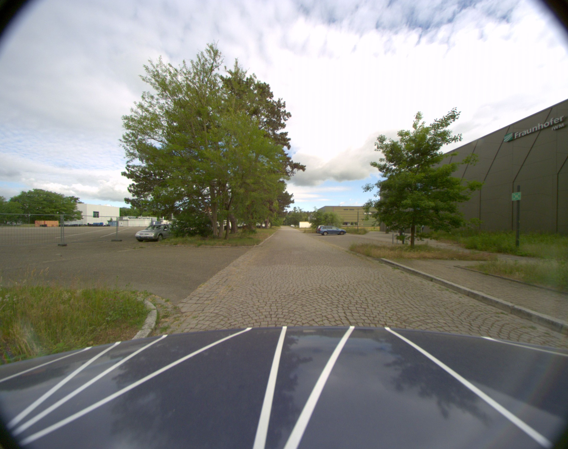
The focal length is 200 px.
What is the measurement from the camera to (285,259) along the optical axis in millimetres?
9354

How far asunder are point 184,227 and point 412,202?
1539cm

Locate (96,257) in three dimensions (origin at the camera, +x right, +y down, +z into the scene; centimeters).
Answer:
(-908, 149, 958)

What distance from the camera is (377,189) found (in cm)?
1080

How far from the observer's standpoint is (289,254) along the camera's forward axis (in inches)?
428

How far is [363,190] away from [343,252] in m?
4.03

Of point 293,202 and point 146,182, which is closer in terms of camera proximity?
point 146,182

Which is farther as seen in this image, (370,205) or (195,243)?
(195,243)

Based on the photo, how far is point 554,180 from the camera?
14.2m

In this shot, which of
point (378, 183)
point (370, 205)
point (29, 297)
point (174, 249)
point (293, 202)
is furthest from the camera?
point (293, 202)

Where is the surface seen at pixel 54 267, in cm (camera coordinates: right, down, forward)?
(-850, 150, 734)

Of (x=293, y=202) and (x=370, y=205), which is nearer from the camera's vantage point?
(x=370, y=205)

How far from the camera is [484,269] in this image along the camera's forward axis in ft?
20.7

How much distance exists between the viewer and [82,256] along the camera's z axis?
992 cm

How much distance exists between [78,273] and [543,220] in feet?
89.7

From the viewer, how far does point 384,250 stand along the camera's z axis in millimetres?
10477

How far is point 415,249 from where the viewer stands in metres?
10.7

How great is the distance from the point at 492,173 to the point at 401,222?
52.5ft

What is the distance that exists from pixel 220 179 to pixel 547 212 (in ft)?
76.8

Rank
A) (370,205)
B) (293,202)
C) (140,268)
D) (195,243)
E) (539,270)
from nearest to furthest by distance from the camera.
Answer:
(539,270), (140,268), (370,205), (195,243), (293,202)

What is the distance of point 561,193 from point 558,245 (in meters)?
5.94

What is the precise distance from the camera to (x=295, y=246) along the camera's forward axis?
588 inches

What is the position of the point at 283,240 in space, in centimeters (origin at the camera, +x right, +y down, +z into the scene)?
(-15, 142, 2039)
